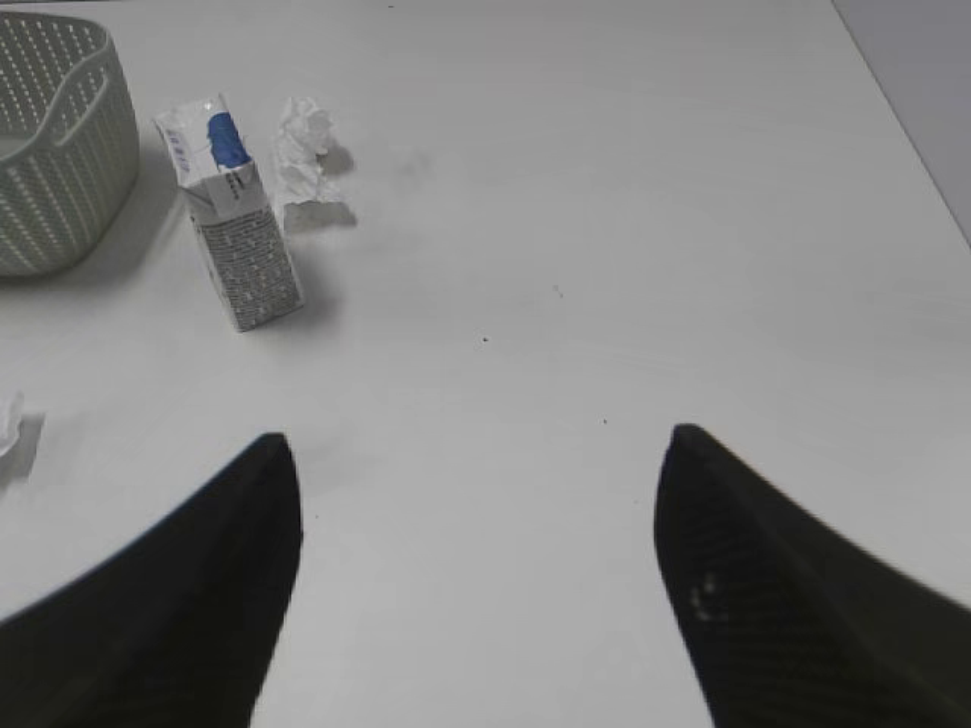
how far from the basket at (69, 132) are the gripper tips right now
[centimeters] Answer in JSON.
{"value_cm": 36.8}
